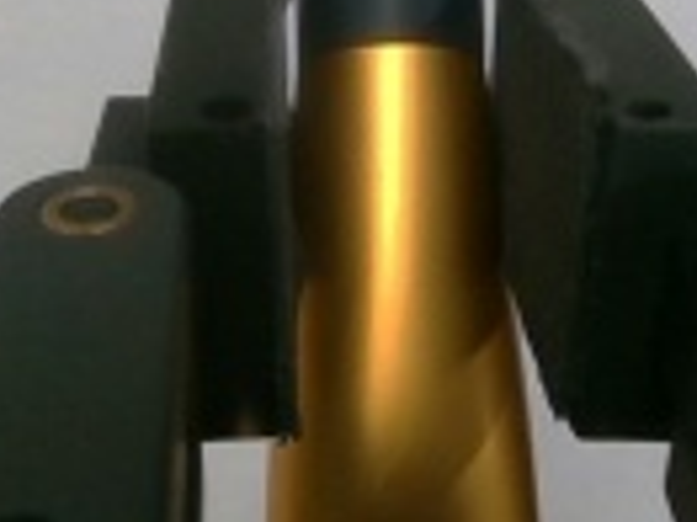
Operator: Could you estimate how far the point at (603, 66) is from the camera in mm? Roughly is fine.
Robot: 88
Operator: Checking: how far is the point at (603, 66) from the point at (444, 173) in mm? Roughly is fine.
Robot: 20
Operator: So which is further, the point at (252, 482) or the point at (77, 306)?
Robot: point at (252, 482)
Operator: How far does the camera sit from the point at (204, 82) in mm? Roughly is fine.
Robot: 87
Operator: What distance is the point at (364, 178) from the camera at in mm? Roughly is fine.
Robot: 102
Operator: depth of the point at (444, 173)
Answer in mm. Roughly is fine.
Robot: 103
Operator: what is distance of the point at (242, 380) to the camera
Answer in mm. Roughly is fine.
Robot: 86
